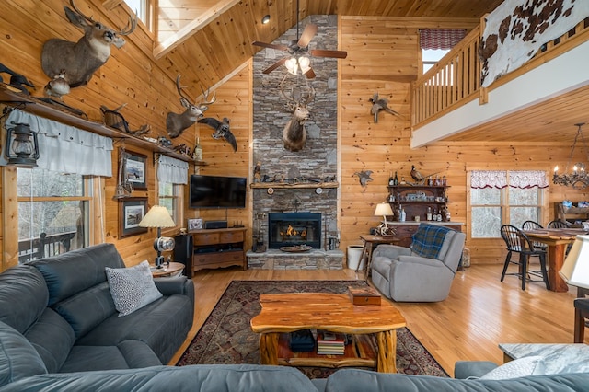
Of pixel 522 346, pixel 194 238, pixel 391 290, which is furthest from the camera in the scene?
pixel 194 238

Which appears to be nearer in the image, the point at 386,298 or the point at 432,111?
the point at 386,298

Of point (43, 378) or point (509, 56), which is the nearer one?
point (43, 378)

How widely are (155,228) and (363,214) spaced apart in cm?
402

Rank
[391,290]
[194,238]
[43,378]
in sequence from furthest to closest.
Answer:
[194,238], [391,290], [43,378]

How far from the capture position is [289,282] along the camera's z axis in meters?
4.66

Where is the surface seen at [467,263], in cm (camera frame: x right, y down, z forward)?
(348, 136, 575)

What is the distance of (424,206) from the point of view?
6129 millimetres

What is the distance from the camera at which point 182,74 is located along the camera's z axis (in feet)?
16.0

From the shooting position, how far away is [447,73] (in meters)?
4.87

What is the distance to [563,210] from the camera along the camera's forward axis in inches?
235

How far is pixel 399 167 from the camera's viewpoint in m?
6.19

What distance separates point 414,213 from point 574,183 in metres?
2.73

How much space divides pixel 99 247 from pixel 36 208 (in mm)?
563

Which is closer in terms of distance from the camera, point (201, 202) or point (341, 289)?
point (341, 289)

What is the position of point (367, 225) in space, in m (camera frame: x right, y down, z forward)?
(1.57, 0.64, 6.12)

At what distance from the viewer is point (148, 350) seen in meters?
1.84

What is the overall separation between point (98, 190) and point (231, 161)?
3.24 meters

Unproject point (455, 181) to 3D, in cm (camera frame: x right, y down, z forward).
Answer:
(347, -31, 616)

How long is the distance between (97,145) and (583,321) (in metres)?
4.59

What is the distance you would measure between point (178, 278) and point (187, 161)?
302 cm

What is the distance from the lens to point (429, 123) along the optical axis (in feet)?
17.8

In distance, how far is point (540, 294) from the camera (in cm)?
414
